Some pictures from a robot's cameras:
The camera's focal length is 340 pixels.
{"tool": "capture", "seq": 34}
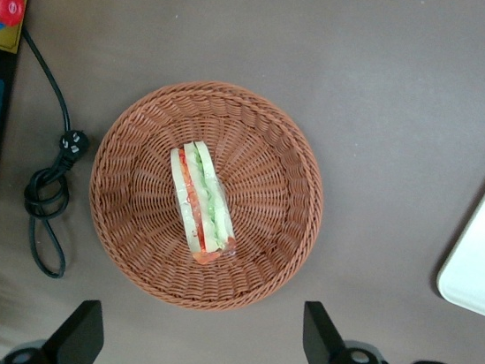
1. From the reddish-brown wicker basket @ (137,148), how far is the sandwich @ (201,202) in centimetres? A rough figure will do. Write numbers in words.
thirteen centimetres
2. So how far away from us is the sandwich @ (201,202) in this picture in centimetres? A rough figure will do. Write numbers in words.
thirty-nine centimetres
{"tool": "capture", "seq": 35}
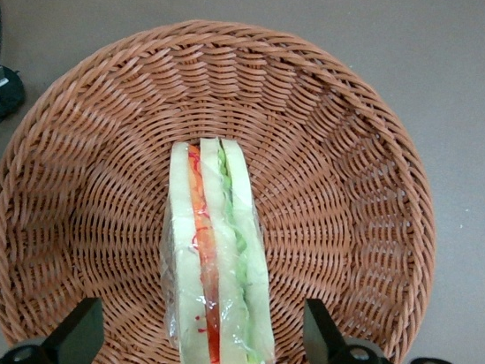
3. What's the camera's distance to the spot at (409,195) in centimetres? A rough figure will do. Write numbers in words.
twenty-two centimetres
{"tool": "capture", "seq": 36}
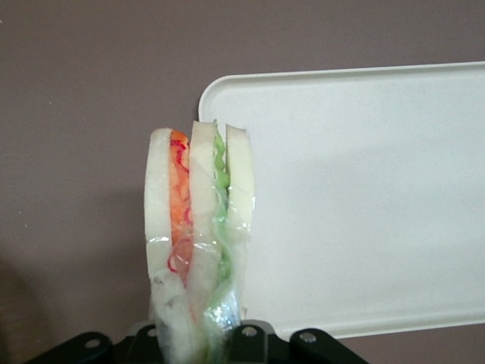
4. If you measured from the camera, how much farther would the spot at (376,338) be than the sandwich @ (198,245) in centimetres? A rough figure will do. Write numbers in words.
twenty-three centimetres
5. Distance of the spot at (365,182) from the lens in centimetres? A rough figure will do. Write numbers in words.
thirty-five centimetres
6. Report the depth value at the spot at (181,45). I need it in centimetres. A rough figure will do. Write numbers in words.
thirty-four centimetres
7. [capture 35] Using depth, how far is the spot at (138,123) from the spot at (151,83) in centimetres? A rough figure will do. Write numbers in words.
three centimetres
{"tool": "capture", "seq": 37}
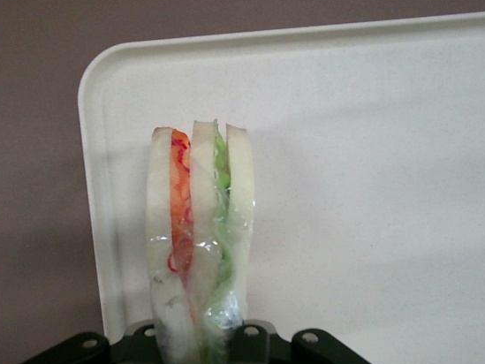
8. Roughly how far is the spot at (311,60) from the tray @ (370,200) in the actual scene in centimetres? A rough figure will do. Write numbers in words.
ten centimetres
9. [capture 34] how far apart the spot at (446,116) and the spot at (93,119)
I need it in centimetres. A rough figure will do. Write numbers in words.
forty-seven centimetres
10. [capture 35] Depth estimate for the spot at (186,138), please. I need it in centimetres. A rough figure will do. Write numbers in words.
twenty-six centimetres
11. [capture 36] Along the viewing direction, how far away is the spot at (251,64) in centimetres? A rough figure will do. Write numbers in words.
thirty-five centimetres
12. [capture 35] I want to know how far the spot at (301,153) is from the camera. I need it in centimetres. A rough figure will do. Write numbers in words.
twenty-six centimetres
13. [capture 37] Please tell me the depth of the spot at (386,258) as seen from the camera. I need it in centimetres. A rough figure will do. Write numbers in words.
twenty-three centimetres
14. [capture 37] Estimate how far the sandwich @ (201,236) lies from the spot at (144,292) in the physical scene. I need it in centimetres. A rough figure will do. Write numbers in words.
twelve centimetres
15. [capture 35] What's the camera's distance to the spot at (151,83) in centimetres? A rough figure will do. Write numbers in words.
twenty-four centimetres
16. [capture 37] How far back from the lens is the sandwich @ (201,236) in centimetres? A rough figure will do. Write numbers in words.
thirteen centimetres
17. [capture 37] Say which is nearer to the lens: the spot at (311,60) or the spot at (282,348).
the spot at (282,348)
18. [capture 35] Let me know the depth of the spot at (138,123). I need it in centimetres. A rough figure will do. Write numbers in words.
twenty-six centimetres
